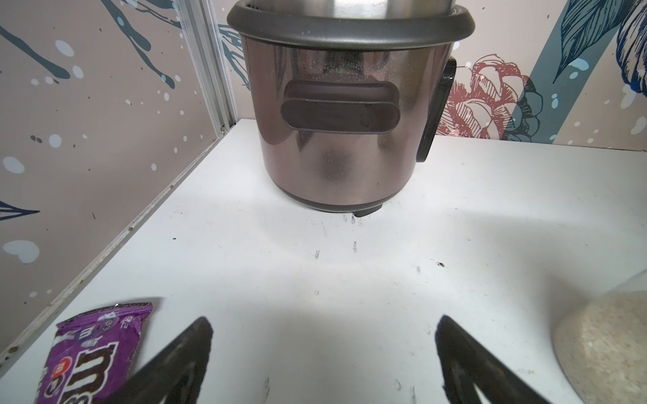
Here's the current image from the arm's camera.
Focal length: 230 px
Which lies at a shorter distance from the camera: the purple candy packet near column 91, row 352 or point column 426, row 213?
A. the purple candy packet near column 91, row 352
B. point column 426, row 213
A.
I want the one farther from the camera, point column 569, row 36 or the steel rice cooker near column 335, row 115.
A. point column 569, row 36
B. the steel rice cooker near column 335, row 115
A.
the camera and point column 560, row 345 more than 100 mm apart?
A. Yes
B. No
A.
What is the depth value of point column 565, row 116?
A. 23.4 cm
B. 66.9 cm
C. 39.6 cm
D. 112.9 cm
C.
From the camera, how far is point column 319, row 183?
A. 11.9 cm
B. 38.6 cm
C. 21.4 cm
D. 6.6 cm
C.
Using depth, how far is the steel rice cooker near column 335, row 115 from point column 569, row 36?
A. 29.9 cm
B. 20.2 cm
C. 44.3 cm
C.
